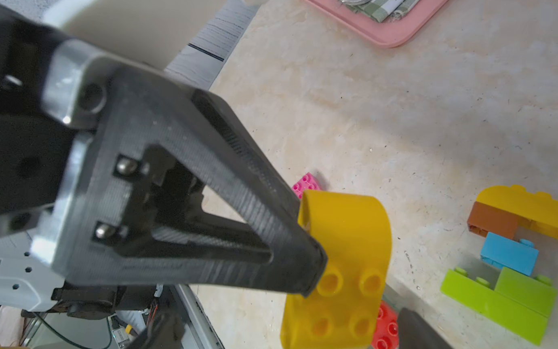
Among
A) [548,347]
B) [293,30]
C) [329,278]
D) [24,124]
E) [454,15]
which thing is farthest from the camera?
[293,30]

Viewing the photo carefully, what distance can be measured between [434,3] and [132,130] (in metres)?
0.402

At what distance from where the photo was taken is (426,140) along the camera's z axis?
0.290 meters

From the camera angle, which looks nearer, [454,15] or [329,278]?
[329,278]

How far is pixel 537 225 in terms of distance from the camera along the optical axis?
0.199 meters

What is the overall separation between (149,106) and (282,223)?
4.9 cm

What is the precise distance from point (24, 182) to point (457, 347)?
0.294m

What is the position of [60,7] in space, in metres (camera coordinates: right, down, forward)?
(-0.069, -0.050, 0.087)

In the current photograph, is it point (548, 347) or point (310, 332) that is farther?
point (548, 347)

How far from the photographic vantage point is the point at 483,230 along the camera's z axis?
221 mm

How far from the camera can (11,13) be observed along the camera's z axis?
0.220 feet

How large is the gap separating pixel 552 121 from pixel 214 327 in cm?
43.7

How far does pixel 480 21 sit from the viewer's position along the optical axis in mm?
295

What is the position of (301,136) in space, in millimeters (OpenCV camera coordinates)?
(35, -53, 403)

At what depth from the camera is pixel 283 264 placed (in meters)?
0.088

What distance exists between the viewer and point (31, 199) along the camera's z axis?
0.082m

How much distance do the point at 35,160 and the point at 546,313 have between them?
28.0 centimetres

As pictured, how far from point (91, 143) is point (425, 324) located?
11.0 cm

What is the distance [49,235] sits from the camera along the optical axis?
88 millimetres

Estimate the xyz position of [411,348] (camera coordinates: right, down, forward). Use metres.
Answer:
(0.039, 0.047, 0.080)

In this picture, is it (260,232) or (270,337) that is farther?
(270,337)

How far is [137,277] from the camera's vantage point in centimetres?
8.9

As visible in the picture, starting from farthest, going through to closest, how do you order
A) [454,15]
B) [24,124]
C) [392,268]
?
[454,15]
[392,268]
[24,124]
